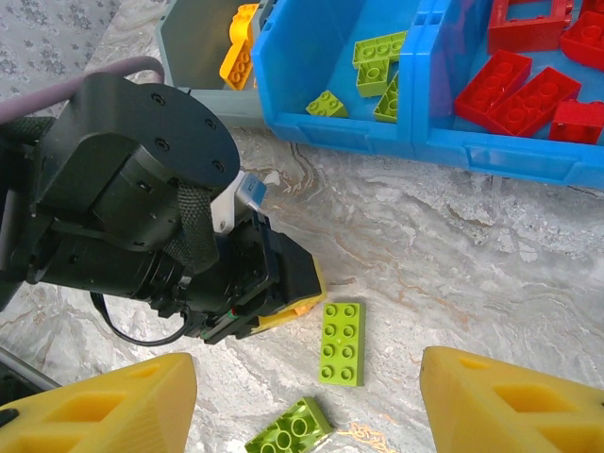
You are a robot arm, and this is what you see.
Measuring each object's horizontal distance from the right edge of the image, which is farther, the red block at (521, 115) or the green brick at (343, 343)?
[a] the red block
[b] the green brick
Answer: b
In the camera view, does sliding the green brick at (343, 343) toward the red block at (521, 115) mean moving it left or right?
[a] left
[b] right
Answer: b
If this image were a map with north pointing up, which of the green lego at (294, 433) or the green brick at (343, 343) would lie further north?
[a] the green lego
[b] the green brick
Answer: b
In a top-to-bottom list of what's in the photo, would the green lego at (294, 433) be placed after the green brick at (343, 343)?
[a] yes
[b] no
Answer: a
